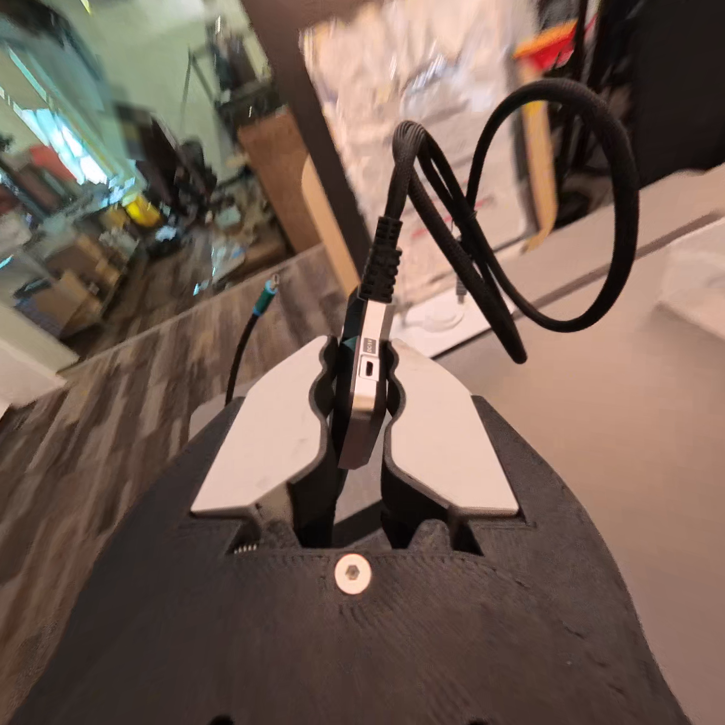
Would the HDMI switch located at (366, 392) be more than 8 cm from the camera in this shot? yes
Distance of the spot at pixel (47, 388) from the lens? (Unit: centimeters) 247 cm
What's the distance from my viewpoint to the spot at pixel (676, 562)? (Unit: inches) 11 in
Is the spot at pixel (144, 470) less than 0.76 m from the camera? no
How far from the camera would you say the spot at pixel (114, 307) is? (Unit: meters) 3.41 m
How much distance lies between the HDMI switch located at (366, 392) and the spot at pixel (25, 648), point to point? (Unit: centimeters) 195 cm
